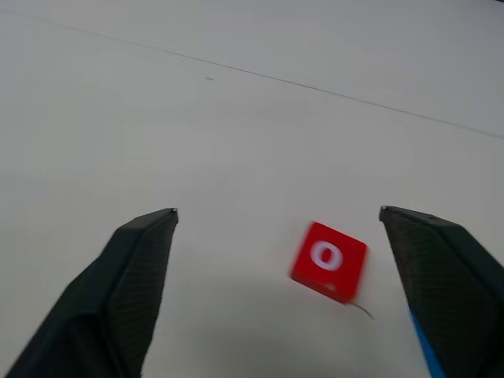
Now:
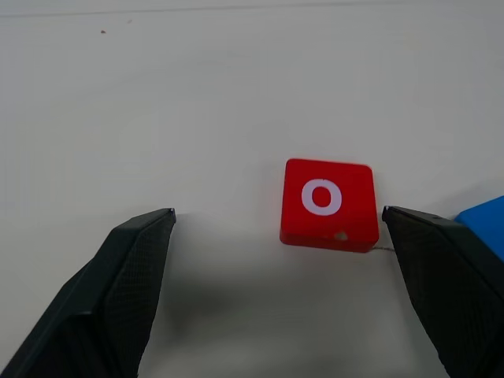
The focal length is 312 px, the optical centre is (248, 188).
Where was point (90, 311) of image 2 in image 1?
on the gripper
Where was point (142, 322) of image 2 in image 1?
on the gripper
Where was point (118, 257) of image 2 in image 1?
on the gripper
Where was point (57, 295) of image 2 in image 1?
on the gripper
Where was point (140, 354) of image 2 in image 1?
on the gripper
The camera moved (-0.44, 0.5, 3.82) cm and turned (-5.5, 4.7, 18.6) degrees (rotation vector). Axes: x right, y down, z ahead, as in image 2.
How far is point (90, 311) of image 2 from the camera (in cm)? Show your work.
Same point in image 1: it moves with the camera, so can't triangulate
Estimated depth ~ 5.6 cm
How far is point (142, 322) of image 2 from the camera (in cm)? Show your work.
Same point in image 1: it moves with the camera, so can't triangulate
Estimated depth ~ 7.3 cm
